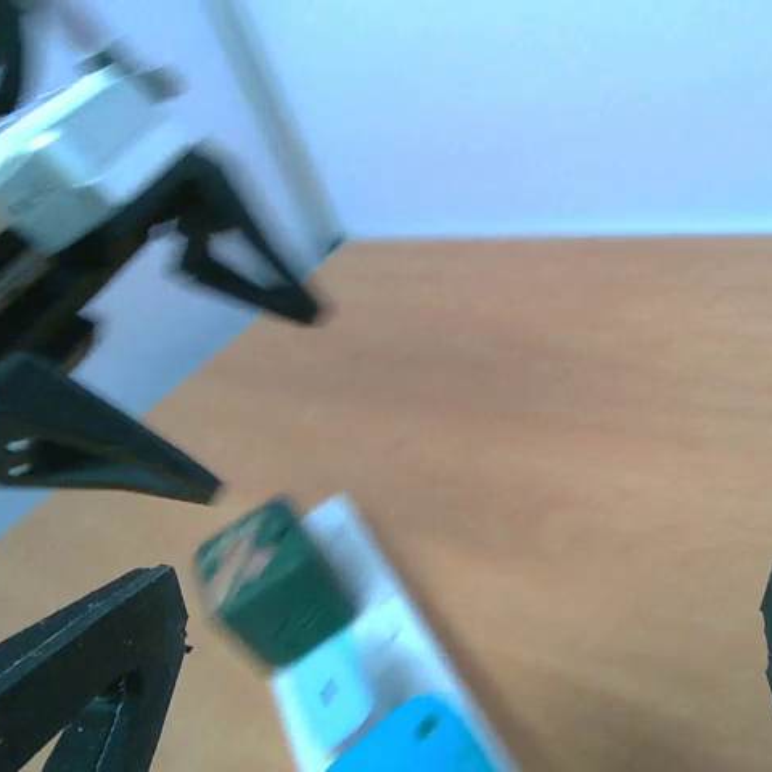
[INFO] the dark green block est. width: 53 mm
[INFO] the dark green block tip-to-tip length: 76 mm
[INFO] the dark green block camera range: 292 mm
